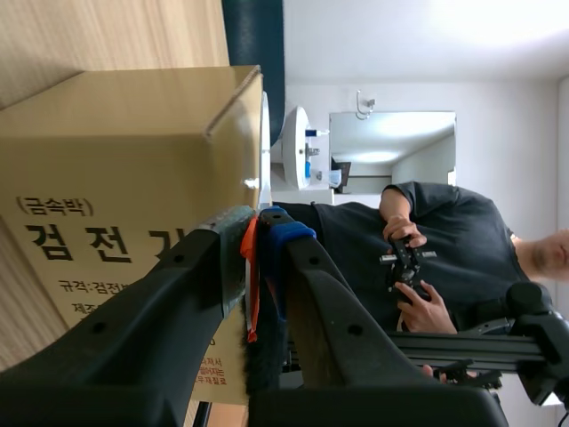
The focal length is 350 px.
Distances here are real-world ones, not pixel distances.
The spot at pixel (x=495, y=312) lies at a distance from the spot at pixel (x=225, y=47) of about 0.90m.
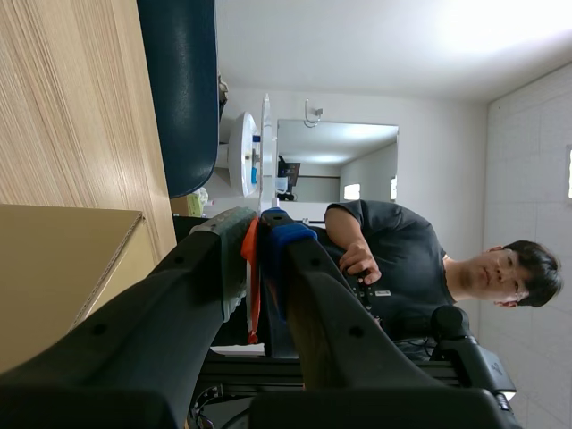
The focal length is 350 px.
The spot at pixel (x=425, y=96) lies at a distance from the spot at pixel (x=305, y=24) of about 1.22m.
